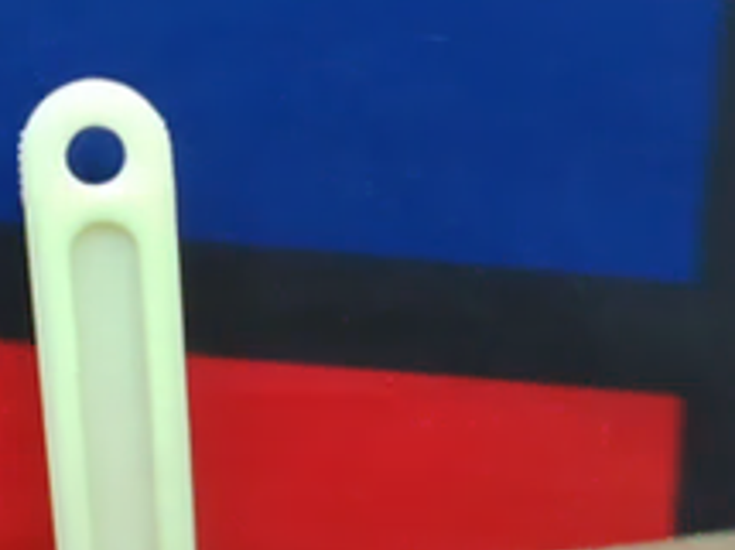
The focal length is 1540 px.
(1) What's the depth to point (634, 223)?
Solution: around 285 mm
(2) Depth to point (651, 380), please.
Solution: around 286 mm
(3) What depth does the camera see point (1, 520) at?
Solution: around 261 mm
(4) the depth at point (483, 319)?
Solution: around 280 mm
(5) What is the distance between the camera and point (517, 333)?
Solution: around 281 mm
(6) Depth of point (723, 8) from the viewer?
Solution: around 288 mm
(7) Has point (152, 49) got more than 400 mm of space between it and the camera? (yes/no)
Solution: no
